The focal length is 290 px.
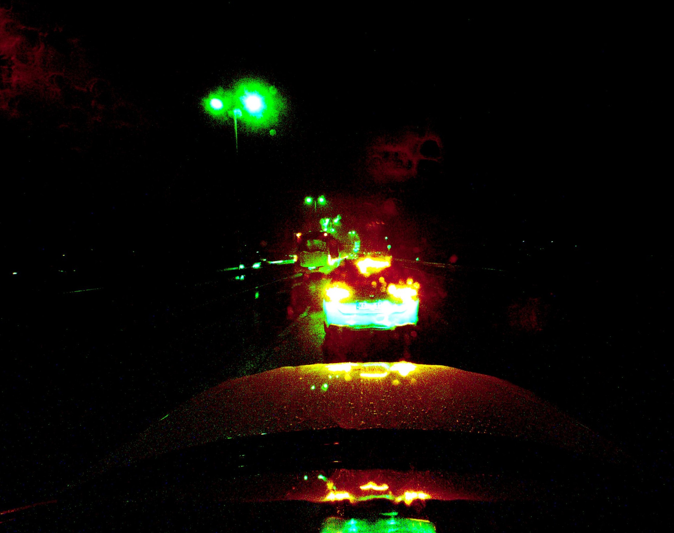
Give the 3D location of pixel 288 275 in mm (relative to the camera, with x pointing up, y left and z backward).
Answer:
(-641, 3712, -22348)

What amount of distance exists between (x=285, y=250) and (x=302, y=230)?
171ft

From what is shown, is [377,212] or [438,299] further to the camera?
[438,299]

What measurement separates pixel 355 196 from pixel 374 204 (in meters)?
0.34

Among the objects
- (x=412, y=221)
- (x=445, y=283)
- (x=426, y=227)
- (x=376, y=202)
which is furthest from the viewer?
(x=412, y=221)

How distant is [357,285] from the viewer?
4819 millimetres

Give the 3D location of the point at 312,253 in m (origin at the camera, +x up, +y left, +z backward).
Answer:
(0.82, 1.57, -18.98)

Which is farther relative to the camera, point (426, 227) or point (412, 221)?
point (412, 221)

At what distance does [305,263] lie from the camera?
19.0 m

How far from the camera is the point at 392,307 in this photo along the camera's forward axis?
4742mm

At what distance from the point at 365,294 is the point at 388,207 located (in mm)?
1519

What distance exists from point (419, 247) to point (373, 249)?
145ft

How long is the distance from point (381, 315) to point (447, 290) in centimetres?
795

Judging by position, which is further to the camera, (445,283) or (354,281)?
(445,283)

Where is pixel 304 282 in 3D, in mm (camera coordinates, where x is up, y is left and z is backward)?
(-1040, 2128, -19147)

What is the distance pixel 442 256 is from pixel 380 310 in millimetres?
32308

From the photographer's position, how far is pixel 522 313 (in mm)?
6882

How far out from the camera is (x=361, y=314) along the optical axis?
4775 mm

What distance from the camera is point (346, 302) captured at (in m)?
4.83

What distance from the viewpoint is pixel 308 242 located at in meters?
18.9

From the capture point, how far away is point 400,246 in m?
74.9

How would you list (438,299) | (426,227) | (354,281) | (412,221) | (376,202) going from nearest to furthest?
(376,202), (354,281), (438,299), (426,227), (412,221)

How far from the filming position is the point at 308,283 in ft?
62.7
